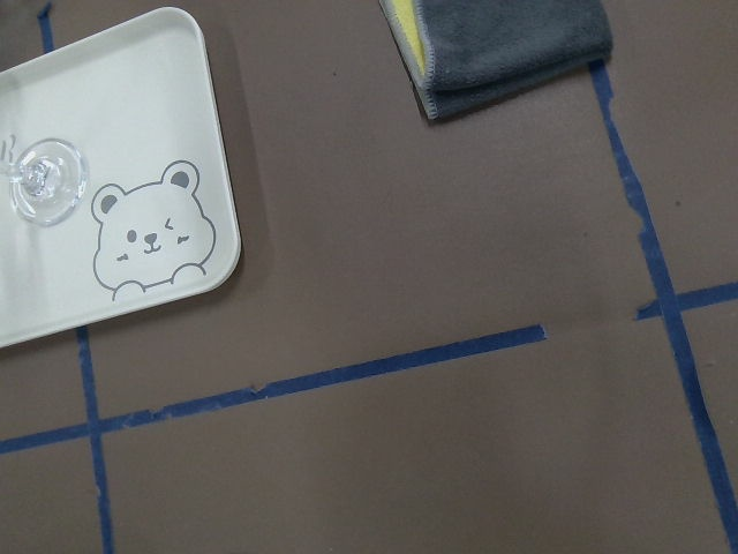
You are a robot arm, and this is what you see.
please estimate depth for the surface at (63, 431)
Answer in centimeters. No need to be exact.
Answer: About 40 cm.
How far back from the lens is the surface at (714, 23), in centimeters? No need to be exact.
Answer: Its depth is about 32 cm.
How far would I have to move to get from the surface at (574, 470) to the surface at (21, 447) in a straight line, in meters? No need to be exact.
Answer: About 0.40 m apart.
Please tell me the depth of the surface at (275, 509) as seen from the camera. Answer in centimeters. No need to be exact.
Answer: Looks like 35 cm.
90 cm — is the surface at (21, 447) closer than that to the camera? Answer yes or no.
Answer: yes
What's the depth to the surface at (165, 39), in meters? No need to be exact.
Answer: Roughly 0.41 m from the viewpoint.
